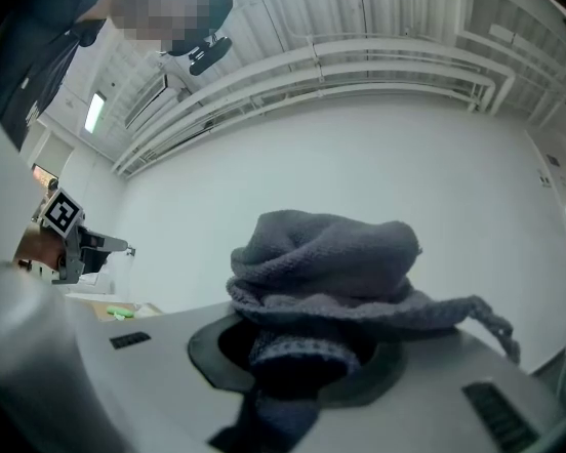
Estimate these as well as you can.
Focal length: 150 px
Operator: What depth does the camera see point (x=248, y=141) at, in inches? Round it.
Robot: 51 in
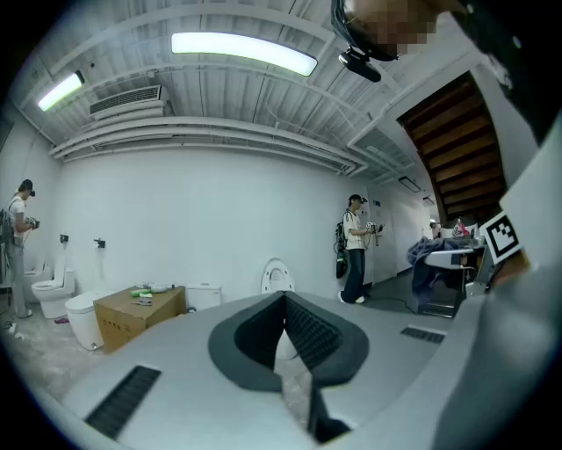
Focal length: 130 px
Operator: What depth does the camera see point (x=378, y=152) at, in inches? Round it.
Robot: 69 in
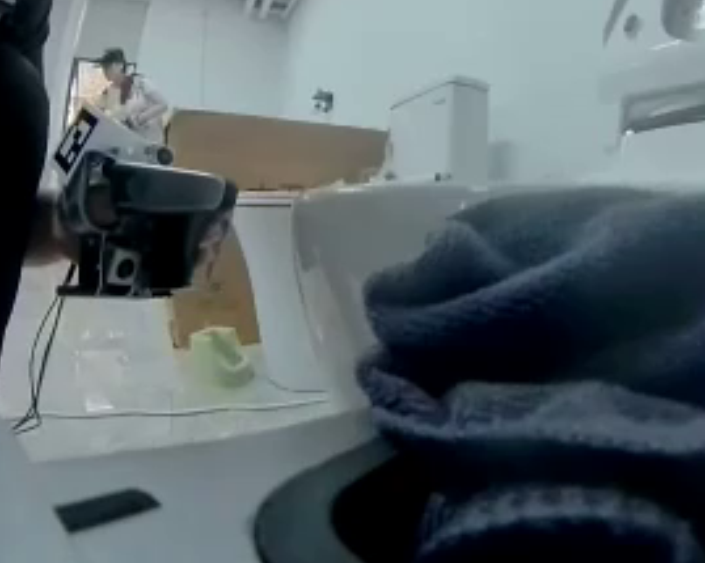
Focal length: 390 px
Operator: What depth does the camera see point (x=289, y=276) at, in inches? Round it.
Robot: 34 in
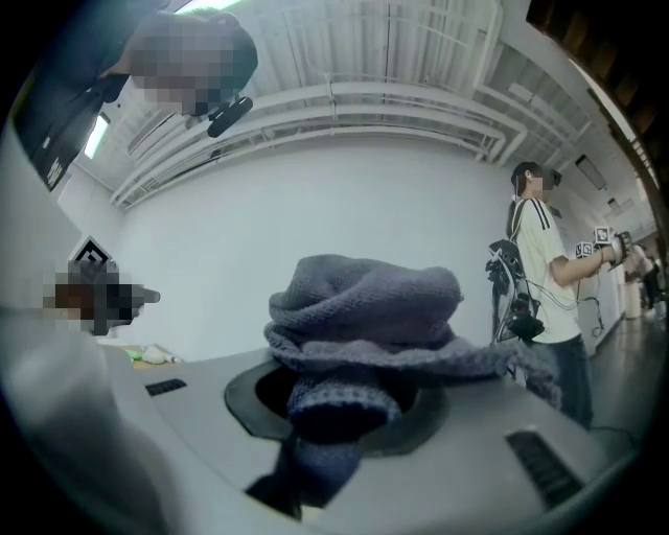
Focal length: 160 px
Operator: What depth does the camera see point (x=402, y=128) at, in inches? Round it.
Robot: 39 in
